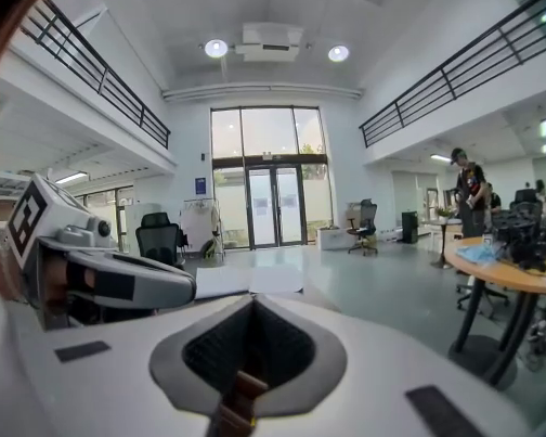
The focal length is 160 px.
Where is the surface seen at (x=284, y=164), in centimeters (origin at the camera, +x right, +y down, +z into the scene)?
(33.7, -153.0, 449.6)

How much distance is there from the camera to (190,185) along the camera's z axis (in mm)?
3857

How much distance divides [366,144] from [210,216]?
199.59 inches

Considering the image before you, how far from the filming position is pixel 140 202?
11.859ft

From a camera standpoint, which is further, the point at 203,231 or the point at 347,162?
the point at 347,162

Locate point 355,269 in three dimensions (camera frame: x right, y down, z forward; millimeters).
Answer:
(1408, 861, 2602)

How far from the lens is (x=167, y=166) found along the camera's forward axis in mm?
3421

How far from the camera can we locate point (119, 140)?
1.764 m

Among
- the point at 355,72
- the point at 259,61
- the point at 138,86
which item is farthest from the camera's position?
the point at 355,72

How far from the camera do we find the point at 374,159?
4.254 m

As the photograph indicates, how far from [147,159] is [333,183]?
4.626m

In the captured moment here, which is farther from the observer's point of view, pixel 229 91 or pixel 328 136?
pixel 328 136

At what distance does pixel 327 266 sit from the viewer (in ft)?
9.413

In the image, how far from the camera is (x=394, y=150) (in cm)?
347.3

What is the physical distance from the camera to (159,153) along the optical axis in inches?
118.16

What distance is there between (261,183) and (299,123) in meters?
2.250

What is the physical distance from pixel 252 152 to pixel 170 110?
2.802m

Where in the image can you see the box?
[231, 411]
